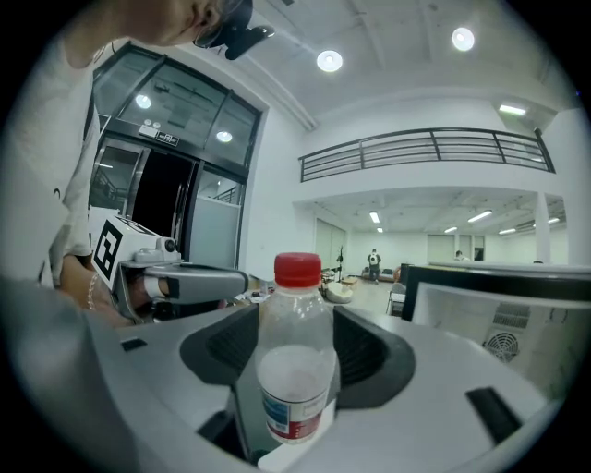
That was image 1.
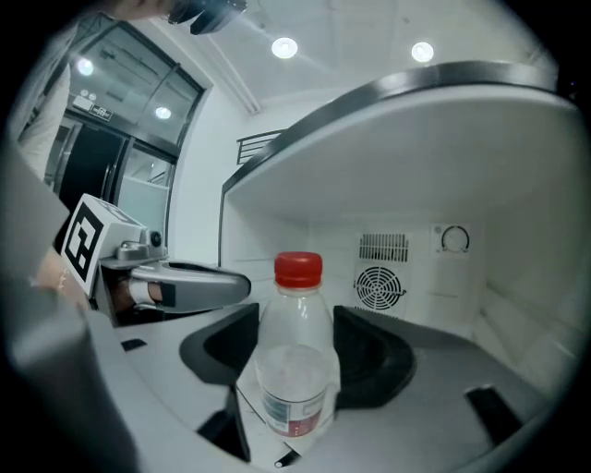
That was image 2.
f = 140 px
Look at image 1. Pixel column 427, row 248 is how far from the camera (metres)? about 5.22 m
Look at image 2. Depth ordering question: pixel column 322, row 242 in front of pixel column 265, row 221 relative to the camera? no
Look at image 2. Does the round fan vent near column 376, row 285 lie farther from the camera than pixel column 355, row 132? yes
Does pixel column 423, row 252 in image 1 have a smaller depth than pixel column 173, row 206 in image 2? no
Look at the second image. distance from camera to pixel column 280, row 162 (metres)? about 0.11 m
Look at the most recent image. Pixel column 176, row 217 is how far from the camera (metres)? about 1.85 m
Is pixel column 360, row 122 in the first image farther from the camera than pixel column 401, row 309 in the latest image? yes
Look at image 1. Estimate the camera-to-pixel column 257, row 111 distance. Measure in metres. about 2.70 m
